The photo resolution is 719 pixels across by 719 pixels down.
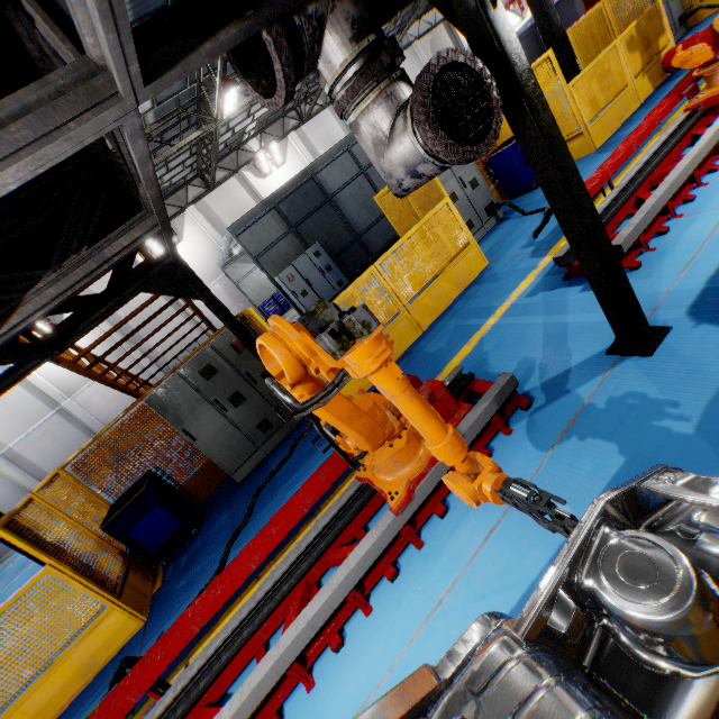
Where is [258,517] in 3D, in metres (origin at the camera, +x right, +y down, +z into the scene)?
(-1.45, 2.27, 5.18)

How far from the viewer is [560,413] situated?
125 inches

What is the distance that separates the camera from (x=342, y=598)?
2.81 m

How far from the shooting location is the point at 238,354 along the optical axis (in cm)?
641

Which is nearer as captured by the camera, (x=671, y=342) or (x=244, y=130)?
(x=671, y=342)

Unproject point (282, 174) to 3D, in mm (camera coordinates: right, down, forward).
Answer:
(-4897, -11759, 22875)

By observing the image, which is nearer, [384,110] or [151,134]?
[384,110]

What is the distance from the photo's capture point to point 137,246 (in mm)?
3406

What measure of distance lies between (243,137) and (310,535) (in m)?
24.1

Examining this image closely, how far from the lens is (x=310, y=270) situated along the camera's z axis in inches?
536

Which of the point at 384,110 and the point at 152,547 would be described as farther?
the point at 152,547

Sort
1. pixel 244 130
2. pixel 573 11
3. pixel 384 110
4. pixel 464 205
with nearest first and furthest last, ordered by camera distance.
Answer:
pixel 384 110
pixel 464 205
pixel 244 130
pixel 573 11

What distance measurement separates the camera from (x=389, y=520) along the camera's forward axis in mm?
2951

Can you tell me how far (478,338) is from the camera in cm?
505

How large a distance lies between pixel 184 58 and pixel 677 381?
370cm

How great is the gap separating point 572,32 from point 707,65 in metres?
7.04

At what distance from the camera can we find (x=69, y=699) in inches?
184

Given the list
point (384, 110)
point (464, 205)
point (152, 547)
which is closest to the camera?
point (384, 110)

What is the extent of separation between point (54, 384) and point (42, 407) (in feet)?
4.22

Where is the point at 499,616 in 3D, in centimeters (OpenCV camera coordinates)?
(46, 85, 119)

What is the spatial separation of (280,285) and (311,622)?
40.8 ft

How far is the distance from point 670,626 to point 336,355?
4.86 ft

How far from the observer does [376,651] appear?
2.61m
